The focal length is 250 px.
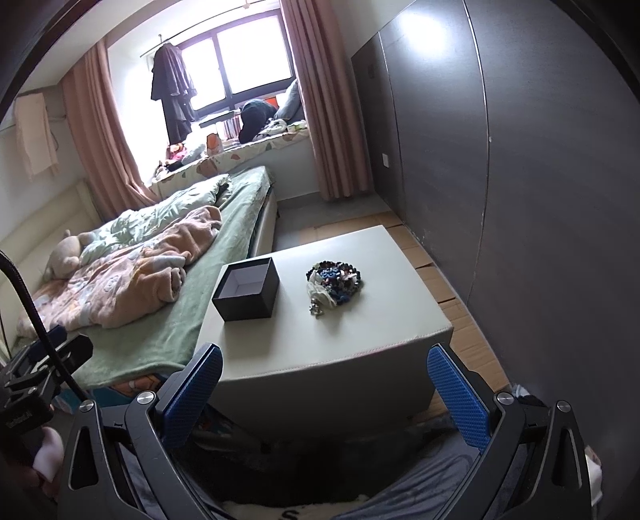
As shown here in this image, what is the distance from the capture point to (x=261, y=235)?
1182mm

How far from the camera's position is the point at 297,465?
53.4 cm

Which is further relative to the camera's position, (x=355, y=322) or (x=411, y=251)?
(x=411, y=251)

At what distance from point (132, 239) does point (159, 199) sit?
1.09m

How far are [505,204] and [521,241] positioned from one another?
0.361 feet

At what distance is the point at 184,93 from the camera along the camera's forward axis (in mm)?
1586

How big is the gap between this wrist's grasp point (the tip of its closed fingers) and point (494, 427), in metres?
0.09

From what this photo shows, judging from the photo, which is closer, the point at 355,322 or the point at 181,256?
the point at 355,322

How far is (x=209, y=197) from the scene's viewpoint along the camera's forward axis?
1.03 m

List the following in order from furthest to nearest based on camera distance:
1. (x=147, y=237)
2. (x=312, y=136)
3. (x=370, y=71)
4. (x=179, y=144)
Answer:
(x=179, y=144) > (x=312, y=136) > (x=370, y=71) > (x=147, y=237)

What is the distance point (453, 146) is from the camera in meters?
0.68

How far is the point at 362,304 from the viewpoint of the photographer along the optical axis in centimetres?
41.9

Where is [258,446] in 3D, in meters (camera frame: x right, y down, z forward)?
(-0.172, 0.447, 0.514)

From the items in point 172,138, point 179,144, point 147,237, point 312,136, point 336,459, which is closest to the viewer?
point 336,459

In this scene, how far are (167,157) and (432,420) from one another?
10.426 feet

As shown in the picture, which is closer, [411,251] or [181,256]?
[181,256]

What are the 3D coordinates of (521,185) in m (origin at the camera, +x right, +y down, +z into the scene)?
(0.490, -0.223, 0.432)

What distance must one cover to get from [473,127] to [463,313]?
26.93 inches

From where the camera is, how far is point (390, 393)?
42.0 centimetres

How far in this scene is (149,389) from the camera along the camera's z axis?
1.175ft

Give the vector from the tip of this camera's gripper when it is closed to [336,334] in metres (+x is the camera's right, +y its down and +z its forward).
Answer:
(0.019, 0.056, 0.249)

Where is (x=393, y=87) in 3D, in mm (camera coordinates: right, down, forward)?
(352, -943, 939)

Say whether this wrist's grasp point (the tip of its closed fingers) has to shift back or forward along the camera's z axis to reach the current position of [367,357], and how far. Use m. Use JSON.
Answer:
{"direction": "forward", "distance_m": 0.204}

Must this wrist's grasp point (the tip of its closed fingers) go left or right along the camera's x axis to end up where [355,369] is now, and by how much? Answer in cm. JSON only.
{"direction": "right", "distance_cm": 4.6}

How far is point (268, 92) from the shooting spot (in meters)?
2.17

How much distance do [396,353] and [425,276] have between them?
830mm

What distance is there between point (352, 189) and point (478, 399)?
2.00 m
